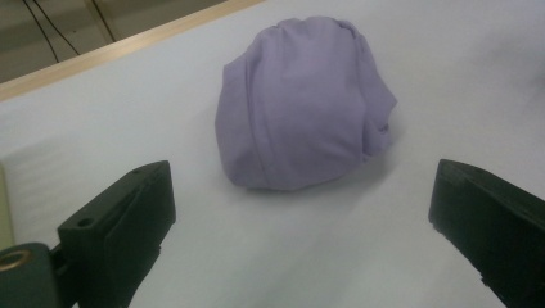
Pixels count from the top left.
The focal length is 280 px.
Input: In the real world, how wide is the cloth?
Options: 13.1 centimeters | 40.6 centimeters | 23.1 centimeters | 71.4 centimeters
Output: 13.1 centimeters
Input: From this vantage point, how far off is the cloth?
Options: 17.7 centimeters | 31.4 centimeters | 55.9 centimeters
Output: 17.7 centimeters
